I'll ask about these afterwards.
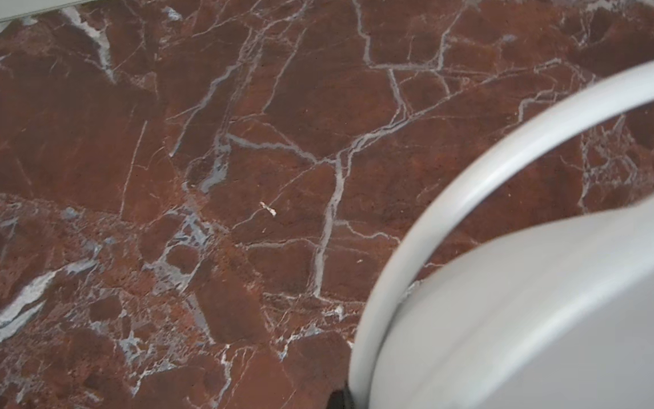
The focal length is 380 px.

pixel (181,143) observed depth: 256 mm
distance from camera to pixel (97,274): 253 mm
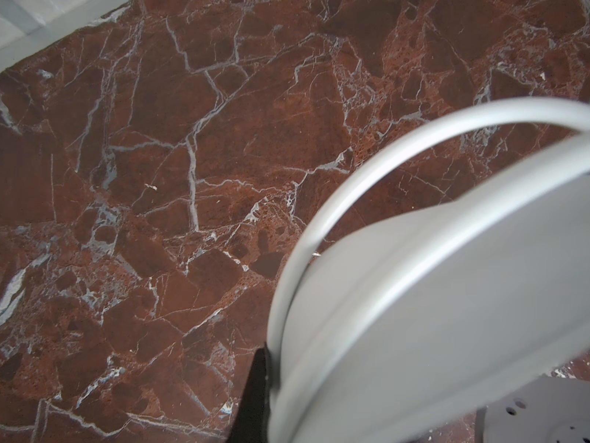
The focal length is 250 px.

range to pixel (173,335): 222 mm
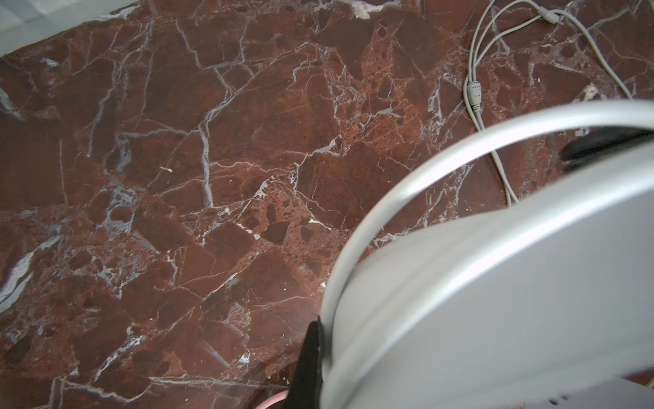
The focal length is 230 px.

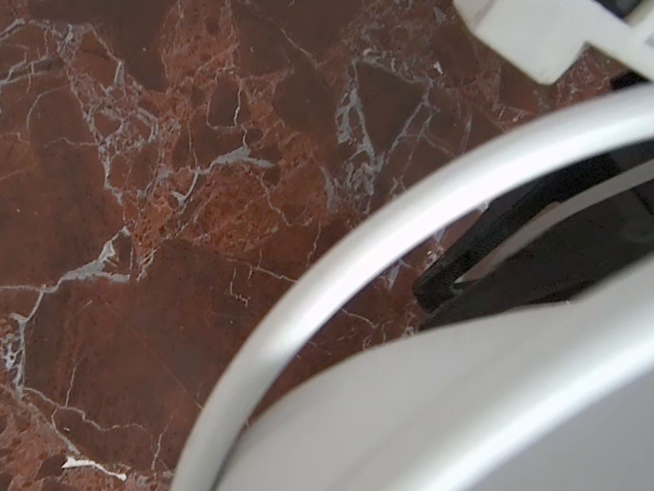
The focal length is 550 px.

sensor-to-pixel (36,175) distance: 229 mm
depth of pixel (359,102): 308 mm
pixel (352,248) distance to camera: 77 mm
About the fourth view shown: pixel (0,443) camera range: 198 mm
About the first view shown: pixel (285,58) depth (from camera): 254 mm
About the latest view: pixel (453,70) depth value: 336 mm
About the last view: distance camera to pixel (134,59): 261 mm
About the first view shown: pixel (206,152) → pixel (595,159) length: 242 mm
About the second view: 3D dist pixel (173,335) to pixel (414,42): 340 mm
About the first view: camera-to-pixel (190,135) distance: 256 mm
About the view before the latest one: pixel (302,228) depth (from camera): 258 mm
